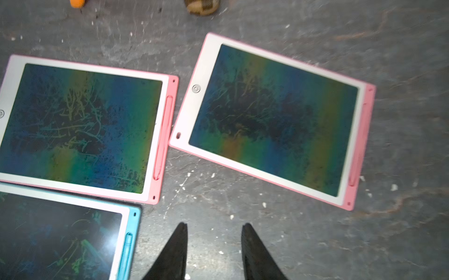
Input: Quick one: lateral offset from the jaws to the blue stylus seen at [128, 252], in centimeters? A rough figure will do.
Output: For the blue stylus seen at [128, 252]: 13cm left.
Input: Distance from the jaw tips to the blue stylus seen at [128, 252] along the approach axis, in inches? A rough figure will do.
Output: Roughly 3in ahead of the tips.
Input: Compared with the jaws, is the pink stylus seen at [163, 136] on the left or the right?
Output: Going by the photo, left.
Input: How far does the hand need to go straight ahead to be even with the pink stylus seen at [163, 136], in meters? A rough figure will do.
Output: 0.16m from the fingertips.
